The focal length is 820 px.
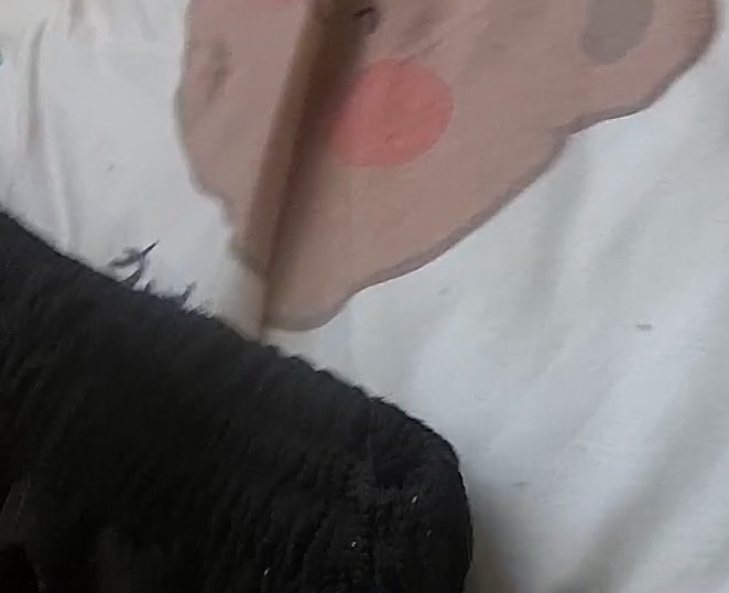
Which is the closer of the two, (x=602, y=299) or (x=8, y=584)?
(x=8, y=584)

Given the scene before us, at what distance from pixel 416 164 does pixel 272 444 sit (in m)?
0.097

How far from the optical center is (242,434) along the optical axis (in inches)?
5.94

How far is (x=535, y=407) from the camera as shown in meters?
0.175

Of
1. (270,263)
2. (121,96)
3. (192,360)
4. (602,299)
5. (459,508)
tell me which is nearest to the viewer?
(459,508)

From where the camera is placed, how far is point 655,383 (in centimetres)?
16.8

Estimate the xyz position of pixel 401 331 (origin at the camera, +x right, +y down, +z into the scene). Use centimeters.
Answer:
(0.9, 0.8, 19.5)

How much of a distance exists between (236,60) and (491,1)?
8.5 cm

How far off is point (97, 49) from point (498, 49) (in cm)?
16.8

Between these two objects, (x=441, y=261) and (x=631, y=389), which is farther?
(x=441, y=261)

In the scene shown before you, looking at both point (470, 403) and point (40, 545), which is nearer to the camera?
point (40, 545)

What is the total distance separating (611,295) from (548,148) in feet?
0.152

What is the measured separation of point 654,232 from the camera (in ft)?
0.606

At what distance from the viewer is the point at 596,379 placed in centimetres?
17.3

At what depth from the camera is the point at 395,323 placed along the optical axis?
7.74 inches

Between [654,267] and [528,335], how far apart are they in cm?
3.4

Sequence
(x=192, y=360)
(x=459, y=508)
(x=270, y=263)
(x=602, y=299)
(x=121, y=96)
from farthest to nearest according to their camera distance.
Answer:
(x=121, y=96) > (x=270, y=263) > (x=602, y=299) > (x=192, y=360) > (x=459, y=508)

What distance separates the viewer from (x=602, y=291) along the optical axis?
18.2 cm

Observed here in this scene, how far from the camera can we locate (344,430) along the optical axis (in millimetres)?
147

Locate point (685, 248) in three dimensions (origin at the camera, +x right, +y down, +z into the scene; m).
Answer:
(0.074, -0.013, 0.180)

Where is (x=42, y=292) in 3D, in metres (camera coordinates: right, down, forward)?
(-0.072, -0.003, 0.174)

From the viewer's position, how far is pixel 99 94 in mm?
291

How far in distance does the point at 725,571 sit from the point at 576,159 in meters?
0.108
